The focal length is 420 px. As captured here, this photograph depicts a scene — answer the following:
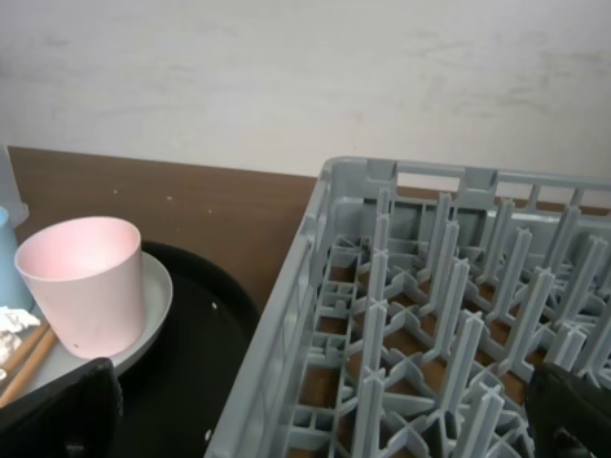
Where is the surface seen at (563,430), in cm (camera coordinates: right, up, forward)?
(5.1, -4.0, 8.0)

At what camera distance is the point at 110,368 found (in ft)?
0.309

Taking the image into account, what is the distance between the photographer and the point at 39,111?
2.352ft

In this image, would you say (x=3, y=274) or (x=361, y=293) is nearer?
(x=3, y=274)

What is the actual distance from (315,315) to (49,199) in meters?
0.434

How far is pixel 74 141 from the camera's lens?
73.0 centimetres

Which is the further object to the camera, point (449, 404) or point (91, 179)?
point (91, 179)

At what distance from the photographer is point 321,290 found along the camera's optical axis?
382 mm

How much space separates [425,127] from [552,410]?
21.74 inches

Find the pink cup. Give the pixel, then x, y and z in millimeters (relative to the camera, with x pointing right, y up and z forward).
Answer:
(82, 281), at (-138, -33, 263)

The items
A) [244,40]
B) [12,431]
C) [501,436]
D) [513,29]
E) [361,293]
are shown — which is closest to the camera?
[12,431]

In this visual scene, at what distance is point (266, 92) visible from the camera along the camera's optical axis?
61.6 centimetres

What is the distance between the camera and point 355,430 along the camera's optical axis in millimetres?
241

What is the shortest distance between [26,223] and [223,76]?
1.065ft

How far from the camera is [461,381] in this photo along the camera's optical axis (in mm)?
263

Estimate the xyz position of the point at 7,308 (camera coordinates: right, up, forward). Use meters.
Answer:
(-0.219, -0.059, 0.313)

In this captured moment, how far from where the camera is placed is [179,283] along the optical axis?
0.394 meters

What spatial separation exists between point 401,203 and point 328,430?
25.4 centimetres
